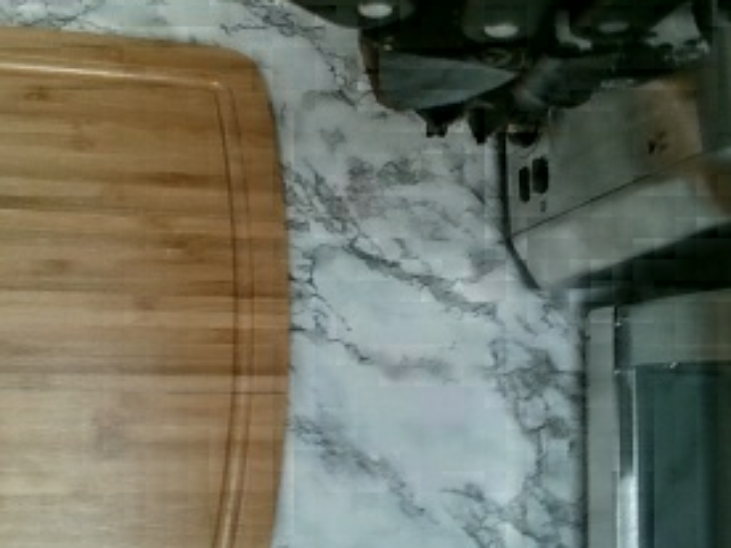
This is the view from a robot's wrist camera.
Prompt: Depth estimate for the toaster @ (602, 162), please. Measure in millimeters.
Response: The toaster @ (602, 162) is at a depth of 332 millimeters.

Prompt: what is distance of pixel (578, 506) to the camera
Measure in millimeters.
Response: Pixel (578, 506) has a depth from the camera of 421 millimeters.

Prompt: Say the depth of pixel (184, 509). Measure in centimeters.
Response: The camera sees pixel (184, 509) at a depth of 35.8 centimeters.

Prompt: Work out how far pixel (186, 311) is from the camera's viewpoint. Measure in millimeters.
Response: Pixel (186, 311) has a depth from the camera of 371 millimeters.

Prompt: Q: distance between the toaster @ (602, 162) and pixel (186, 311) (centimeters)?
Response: The real-world distance between the toaster @ (602, 162) and pixel (186, 311) is approximately 19.1 centimeters.

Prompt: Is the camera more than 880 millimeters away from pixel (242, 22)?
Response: No

